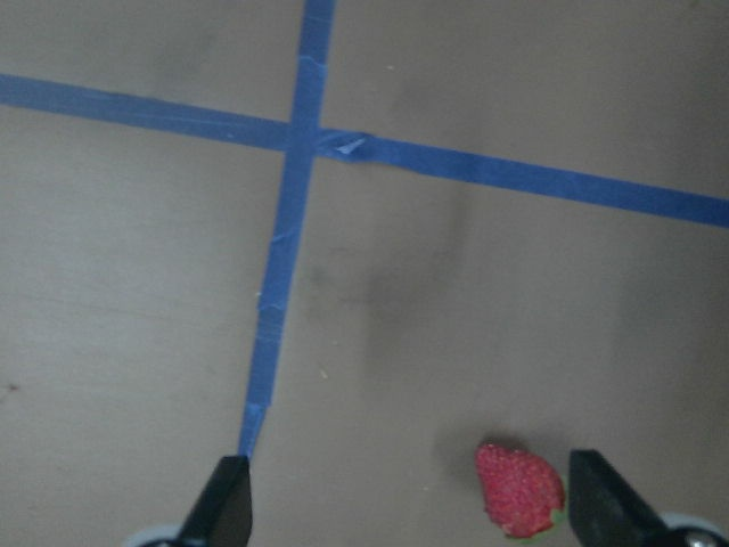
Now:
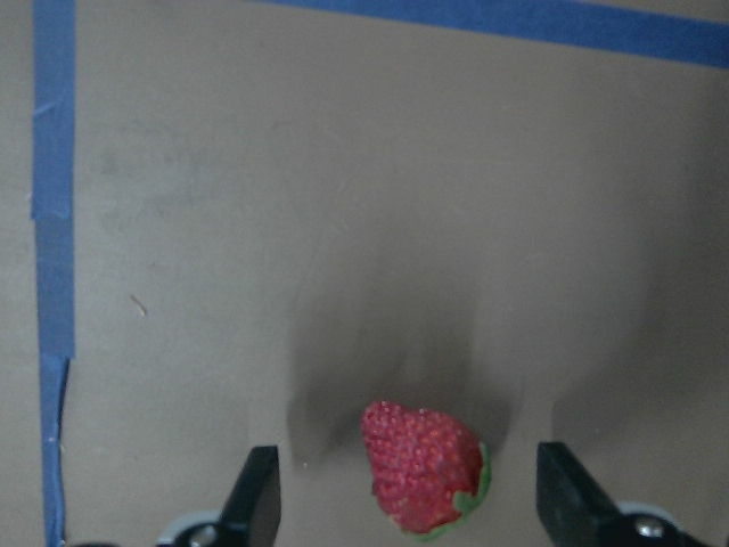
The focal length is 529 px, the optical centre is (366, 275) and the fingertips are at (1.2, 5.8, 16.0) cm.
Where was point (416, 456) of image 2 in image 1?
[523, 483]
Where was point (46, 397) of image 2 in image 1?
[245, 434]
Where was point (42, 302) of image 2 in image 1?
[254, 366]
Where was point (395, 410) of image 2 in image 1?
[501, 451]
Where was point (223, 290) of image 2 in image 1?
[384, 363]
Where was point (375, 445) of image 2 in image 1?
[488, 475]
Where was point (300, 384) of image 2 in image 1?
[430, 431]
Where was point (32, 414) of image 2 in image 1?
[231, 446]
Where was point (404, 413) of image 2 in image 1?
[509, 453]
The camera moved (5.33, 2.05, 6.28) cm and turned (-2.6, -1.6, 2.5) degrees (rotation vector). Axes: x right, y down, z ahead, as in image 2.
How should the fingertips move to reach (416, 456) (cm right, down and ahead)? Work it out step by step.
Same point in image 1: (523, 483)
Lens distortion: small
Without the rotation = (523, 483) rotated by (2.6, 1.6, -2.5) degrees = (545, 450)
Shift in x = 545 − 416 = 129 px
Pixels from centre = 545 − 366 = 179 px
Depth = (focal length × move right − pixels from centre × move ahead) ÷ shift = (529 × 5.33 − 179 × 6.28) ÷ 129 = (2819.57 − 1124.12) ÷ 129 = 1695.45 ÷ 129 = 13.1 cm
Right of the camera = (x − centre x) × depth ÷ focal length = (416 − 366) × 13.1 ÷ 529 = 1.2 cm
Down from the camera = (y − centre y) × depth ÷ focal length = (456 − 275) × 13.1 ÷ 529 = 4.5 cm
Offset = (right, down, depth) − fingertips = (1.2, 4.5, 13.1) − (1.2, 5.8, 16.0) = (0.0, -1.3, -2.9) cm
Is that point where the fingertips would close? maybe
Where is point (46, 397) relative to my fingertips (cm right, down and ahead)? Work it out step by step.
Same point in image 1: (245, 434)
Lens distortion: small
Without the rotation = (245, 434) rotated by (2.6, 1.6, -2.5) degrees = (268, 412)
Shift in x = 268 − 46 = 222 px
Pixels from centre = 268 − 366 = -98 px
Depth = (focal length × move right − pixels from centre × move ahead) ÷ shift = (529 × 5.33 − (-98) × 6.28) ÷ 222 = (2819.57 − (-615.44)) ÷ 222 = 3435.01 ÷ 222 = 15.5 cm
Right of the camera = (x − centre x) × depth ÷ focal length = (46 − 366) × 15.5 ÷ 529 = -9.4 cm
Down from the camera = (y − centre y) × depth ÷ focal length = (397 − 275) × 15.5 ÷ 529 = 3.6 cm
Offset = (right, down, depth) − fingertips = (-9.4, 3.6, 15.5) − (1.2, 5.8, 16.0) = (-10.6, -2.2, -0.5) cm
Is that point where the fingertips would close? no
